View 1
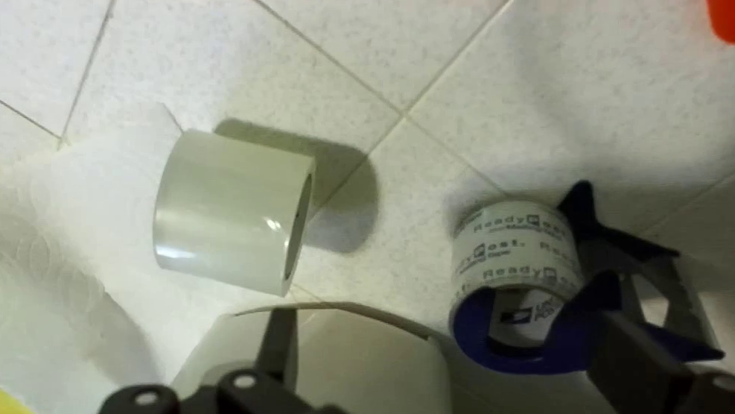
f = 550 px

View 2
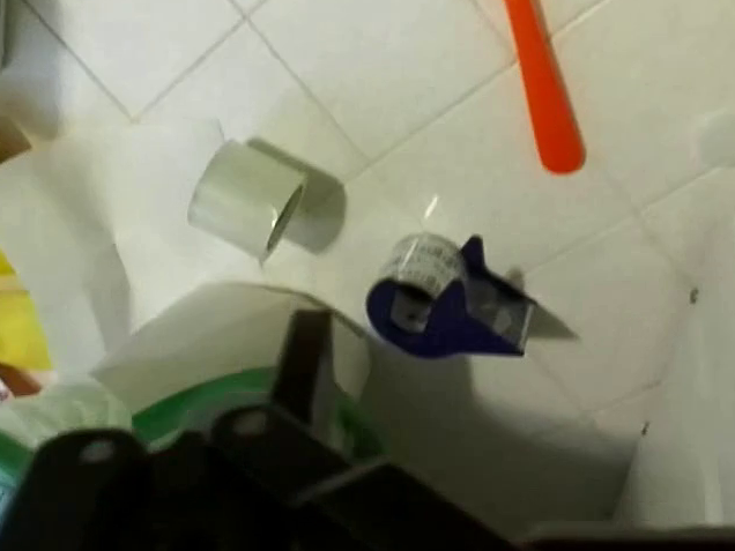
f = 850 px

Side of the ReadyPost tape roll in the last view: left.
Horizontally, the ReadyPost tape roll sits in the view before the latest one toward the right.
